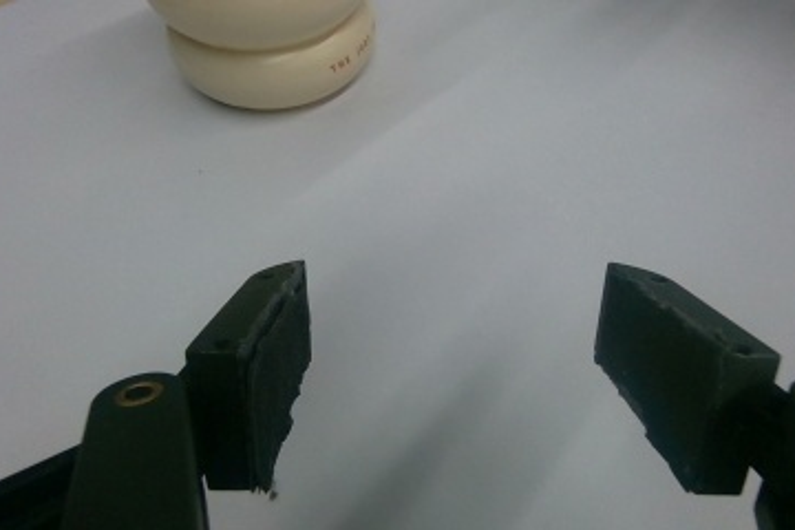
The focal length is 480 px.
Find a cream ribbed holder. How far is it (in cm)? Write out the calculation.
Position in the image: (268, 54)
Opposite edges: (173, 55), (369, 55)
Span in the image = 369 - 173 = 196 px
Physical span ≈ 9.2 cm
Depth = focal length * physical span / span in the image = 480 * 9.2 / 196 = 22.5 cm
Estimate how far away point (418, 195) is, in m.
0.21
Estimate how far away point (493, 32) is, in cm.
28.1
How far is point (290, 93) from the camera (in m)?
0.23
